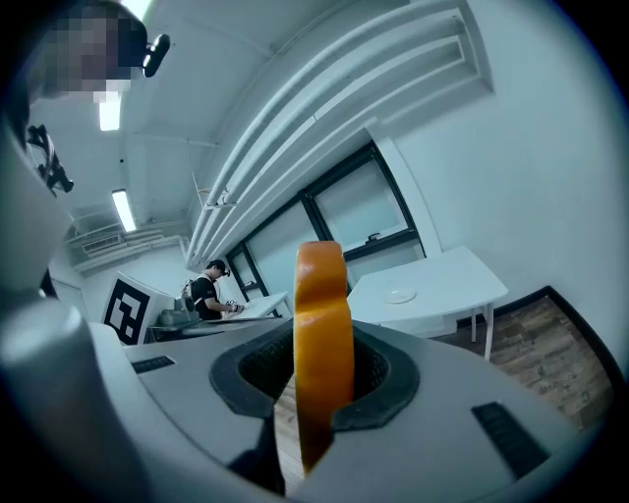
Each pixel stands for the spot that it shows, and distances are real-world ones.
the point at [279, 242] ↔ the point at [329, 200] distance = 3 feet
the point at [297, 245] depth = 6 feet
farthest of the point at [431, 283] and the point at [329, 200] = The point at [329, 200]
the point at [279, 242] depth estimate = 6 feet
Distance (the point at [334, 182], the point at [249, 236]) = 5 feet
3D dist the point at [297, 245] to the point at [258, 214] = 2 feet
